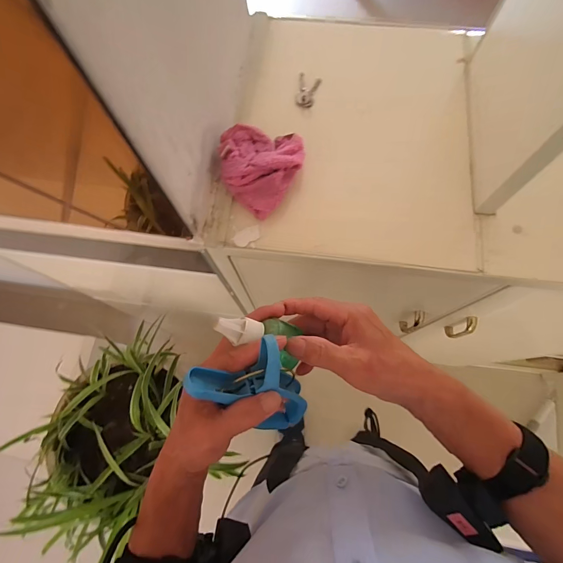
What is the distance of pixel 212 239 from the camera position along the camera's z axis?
40.0 centimetres

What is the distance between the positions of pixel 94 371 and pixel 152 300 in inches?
26.72

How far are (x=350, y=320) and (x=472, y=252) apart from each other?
20.5cm

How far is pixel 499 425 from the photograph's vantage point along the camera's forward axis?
0.27 metres

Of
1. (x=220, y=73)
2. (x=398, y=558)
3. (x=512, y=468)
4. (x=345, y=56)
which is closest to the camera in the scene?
(x=398, y=558)

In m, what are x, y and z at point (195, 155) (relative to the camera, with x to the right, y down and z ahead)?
(-0.093, -0.136, 0.358)

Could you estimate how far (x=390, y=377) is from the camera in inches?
10.76

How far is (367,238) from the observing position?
1.703ft

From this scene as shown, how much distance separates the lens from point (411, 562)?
0.762 feet

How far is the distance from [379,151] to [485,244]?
200mm

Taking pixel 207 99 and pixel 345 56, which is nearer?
pixel 207 99

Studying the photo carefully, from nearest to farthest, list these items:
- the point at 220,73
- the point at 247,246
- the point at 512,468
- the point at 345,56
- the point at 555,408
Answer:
1. the point at 512,468
2. the point at 247,246
3. the point at 220,73
4. the point at 345,56
5. the point at 555,408

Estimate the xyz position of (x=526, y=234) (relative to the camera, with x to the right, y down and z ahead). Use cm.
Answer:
(49.4, -9.5, 67.0)

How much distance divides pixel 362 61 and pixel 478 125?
0.20 meters

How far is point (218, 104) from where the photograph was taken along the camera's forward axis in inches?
17.40

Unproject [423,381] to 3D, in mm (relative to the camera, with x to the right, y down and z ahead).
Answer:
(120, 84, 280)

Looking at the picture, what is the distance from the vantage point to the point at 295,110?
0.47m

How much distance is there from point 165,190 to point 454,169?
0.37 metres

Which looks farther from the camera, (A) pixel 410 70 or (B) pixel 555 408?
(B) pixel 555 408

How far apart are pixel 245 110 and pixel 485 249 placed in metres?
0.36

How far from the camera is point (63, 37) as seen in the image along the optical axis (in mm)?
172

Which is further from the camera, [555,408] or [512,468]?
[555,408]

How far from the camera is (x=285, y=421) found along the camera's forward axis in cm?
34.6
